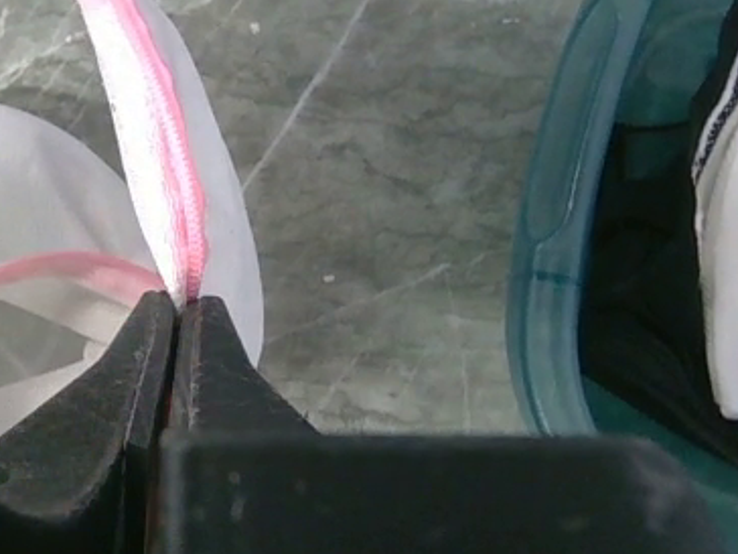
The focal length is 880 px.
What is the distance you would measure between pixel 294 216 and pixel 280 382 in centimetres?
6.6

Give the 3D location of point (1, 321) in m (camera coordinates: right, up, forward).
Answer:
(-0.150, -0.019, 0.342)

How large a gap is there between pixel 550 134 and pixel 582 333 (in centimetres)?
6.4

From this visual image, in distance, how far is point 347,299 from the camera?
0.352 meters

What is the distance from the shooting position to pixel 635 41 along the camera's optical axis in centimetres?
28.2

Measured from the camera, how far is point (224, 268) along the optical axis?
0.484 feet

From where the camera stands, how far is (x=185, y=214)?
0.470ft

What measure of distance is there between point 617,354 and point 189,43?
0.202 m

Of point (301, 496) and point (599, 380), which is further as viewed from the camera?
point (599, 380)

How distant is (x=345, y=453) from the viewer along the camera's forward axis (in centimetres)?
3.5

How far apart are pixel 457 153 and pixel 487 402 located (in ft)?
0.321

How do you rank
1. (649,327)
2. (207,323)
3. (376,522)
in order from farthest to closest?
(649,327)
(207,323)
(376,522)

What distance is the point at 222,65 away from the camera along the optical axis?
1.165 feet

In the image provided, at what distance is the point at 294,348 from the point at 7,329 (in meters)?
0.118

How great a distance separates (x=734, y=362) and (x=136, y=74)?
21.7 centimetres

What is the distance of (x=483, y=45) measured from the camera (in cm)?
36.4

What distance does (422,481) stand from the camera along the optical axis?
0.034 m

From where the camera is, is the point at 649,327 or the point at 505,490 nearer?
the point at 505,490

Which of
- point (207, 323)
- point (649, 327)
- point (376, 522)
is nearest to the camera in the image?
point (376, 522)

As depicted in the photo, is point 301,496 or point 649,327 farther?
point 649,327

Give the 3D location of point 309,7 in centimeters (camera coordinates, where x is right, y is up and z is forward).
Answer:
(-2.5, 11.2, 35.9)

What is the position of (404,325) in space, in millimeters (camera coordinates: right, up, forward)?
(12, -18, 354)

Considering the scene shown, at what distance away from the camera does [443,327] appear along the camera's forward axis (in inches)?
13.96
